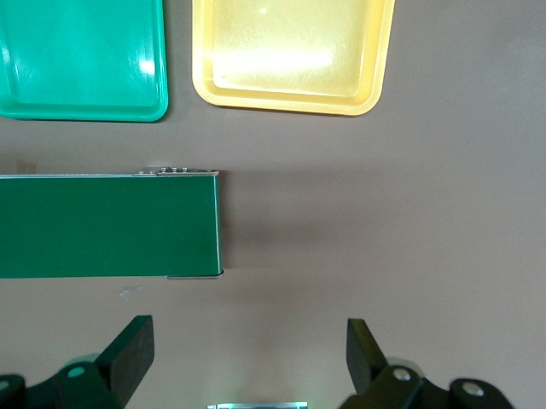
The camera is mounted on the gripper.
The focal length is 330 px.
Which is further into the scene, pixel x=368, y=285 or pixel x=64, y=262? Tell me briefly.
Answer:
It would be pixel x=368, y=285.
